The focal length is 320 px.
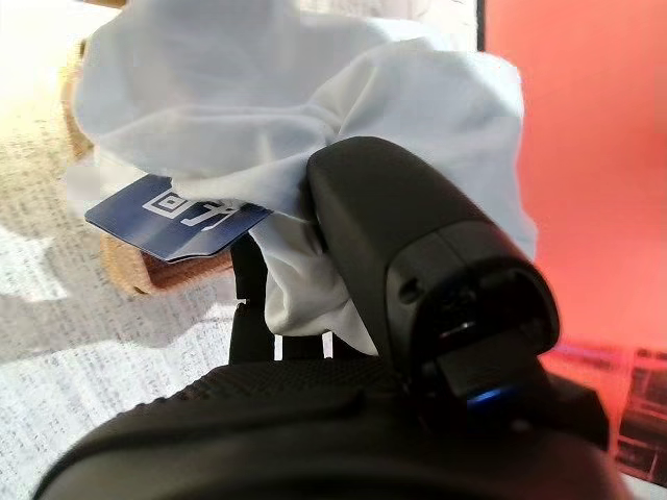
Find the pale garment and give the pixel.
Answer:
[303, 125]

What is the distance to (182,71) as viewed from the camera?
0.10 meters

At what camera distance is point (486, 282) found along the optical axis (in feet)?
0.15

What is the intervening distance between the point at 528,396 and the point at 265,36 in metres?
0.12

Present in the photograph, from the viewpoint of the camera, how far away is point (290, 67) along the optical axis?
0.349ft

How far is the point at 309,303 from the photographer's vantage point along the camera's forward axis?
0.314ft

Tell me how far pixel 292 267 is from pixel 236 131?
0.04m

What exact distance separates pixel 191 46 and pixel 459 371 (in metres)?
0.12

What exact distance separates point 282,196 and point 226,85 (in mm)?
48

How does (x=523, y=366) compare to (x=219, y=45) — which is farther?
(x=219, y=45)

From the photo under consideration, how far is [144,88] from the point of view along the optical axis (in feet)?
0.34

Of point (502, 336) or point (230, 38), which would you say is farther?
point (230, 38)

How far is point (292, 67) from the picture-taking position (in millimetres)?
106

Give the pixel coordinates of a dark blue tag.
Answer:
(183,214)

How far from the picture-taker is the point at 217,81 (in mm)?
103

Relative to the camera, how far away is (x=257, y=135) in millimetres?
90

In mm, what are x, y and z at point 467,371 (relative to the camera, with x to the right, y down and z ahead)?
(20, 19, 46)

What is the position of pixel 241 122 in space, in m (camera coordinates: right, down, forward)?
(-0.025, -0.035, 0.090)
